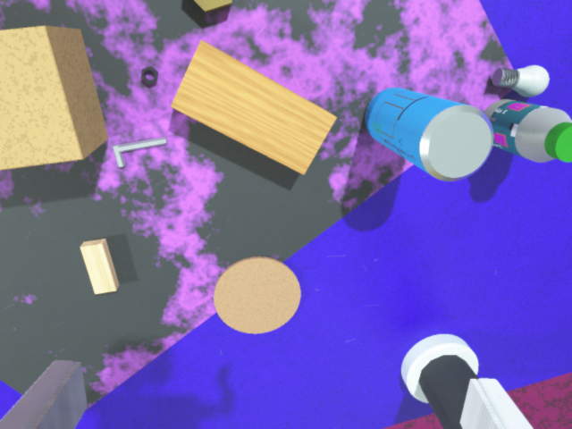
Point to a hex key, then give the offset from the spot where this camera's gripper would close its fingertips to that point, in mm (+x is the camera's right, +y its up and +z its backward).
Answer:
[135,147], offset (-133, 101, -294)

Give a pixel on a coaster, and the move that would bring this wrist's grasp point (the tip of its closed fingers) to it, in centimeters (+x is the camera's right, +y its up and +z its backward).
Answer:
(256, 295), offset (-2.9, -4.6, -36.9)

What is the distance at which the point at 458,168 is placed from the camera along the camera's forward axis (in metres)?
0.302

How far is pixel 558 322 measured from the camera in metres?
0.544

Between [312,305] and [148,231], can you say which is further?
[312,305]

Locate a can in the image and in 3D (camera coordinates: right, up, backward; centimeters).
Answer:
(431, 132), at (9.7, 5.4, -29.1)

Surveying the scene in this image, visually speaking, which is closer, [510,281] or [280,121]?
[280,121]

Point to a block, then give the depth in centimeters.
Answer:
(252, 108), 36.1 centimeters

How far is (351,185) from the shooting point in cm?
44.1

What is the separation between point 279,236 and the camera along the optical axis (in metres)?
0.451

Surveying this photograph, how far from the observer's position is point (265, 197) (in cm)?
43.4

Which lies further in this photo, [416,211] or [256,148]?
[416,211]

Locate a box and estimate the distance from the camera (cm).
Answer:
[46, 98], 30.4 cm

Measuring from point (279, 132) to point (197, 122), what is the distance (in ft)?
0.267

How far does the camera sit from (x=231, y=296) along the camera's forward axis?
1.524 ft

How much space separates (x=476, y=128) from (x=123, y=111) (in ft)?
0.948

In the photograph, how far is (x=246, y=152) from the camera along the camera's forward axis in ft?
1.361

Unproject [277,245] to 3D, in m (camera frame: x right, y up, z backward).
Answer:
(-0.009, -0.032, -0.454)

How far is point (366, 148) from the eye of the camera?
1.408 ft

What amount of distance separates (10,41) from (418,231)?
1.298 ft

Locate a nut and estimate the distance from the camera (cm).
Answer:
(144, 76), 37.4 cm

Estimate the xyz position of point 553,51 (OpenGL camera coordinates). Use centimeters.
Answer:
(25.6, 15.6, -41.9)

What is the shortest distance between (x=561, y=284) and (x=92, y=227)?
1.741 ft
